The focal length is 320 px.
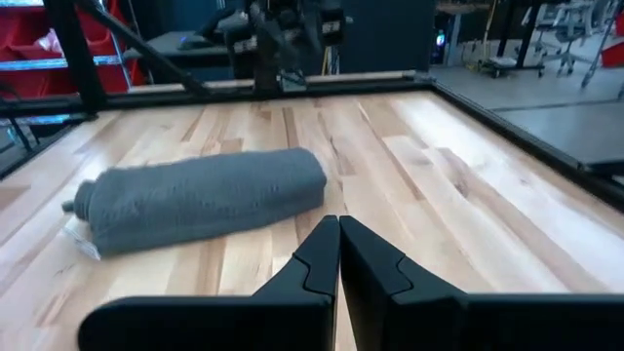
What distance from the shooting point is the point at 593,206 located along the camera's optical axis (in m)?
0.335

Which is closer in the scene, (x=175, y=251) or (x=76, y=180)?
(x=175, y=251)

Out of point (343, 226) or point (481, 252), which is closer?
point (343, 226)

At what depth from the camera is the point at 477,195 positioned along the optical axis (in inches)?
14.13

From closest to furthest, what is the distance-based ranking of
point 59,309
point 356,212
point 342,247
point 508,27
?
point 342,247
point 59,309
point 356,212
point 508,27

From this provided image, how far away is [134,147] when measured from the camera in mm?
493

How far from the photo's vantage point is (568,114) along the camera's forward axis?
9.816ft

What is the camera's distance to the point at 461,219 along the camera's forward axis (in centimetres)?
32.2

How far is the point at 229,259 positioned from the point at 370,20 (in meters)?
2.478

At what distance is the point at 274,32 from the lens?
1.456 ft

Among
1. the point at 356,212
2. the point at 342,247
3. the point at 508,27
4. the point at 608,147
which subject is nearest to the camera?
the point at 342,247

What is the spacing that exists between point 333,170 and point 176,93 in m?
0.465

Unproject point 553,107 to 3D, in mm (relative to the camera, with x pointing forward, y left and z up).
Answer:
(3155, -2438, 700)

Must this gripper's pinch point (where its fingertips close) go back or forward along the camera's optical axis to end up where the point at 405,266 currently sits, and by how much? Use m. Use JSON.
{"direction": "back", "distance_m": 0.040}

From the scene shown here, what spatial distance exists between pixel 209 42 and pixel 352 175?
86.6 centimetres

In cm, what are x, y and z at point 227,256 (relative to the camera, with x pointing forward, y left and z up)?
(28.7, 7.6, -7.2)

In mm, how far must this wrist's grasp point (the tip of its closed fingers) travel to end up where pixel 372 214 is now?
234

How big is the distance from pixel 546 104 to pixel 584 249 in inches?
146.89

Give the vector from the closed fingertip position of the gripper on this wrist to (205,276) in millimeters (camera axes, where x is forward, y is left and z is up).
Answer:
(158, 100, -65)

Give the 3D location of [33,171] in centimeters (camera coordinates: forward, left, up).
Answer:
(43.6, 38.7, 0.9)

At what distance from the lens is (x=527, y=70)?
437.4cm

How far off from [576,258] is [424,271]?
29.7cm

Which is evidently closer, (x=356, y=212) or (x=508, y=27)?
(x=356, y=212)

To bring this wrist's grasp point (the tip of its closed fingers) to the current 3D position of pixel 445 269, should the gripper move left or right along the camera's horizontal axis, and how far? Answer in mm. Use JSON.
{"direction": "right", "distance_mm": 103}

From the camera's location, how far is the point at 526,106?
10.507 feet

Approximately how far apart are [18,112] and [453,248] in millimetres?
787

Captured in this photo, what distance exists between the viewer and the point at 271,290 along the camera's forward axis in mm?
59
